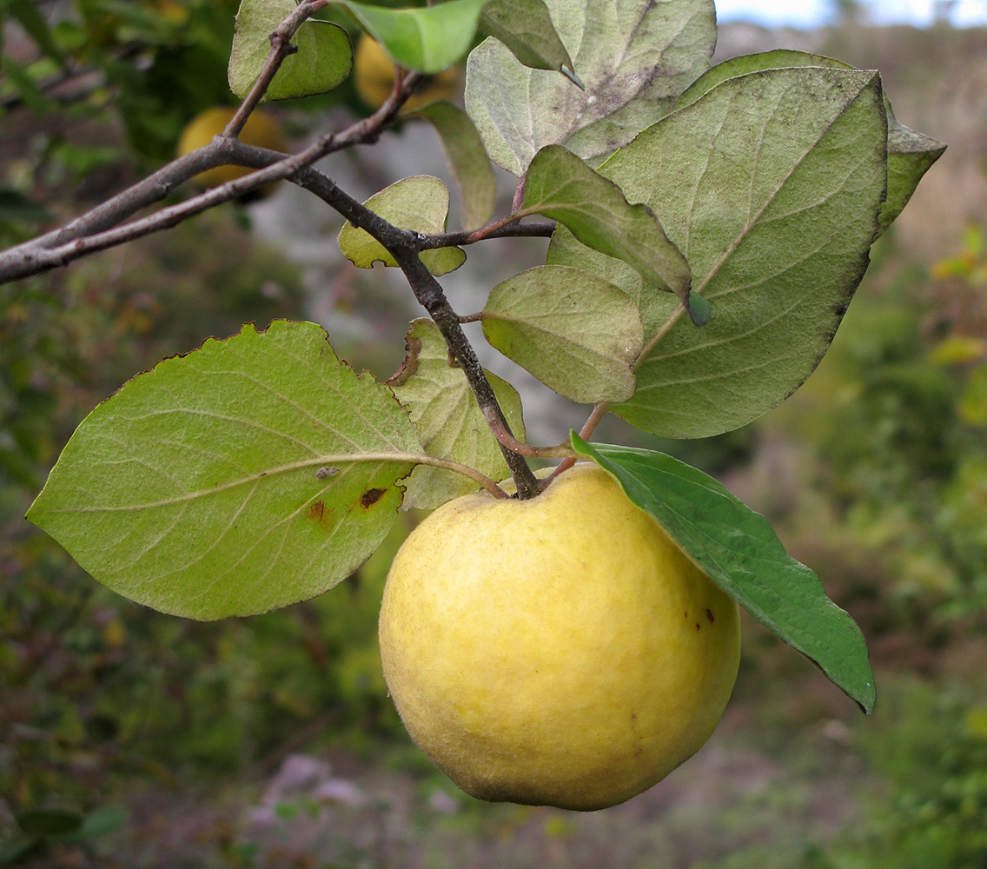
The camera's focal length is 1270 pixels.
In camera coordinates, the small leaf at (232, 475) has a depth of 286 mm.
As the crow flies, the quince fruit at (553, 645) to the blurred yellow fruit in background at (248, 135) is 549 mm.
Comparing how far the blurred yellow fruit in background at (248, 135) and the thin twig at (490, 233) are from the camera, the farther is the blurred yellow fruit in background.
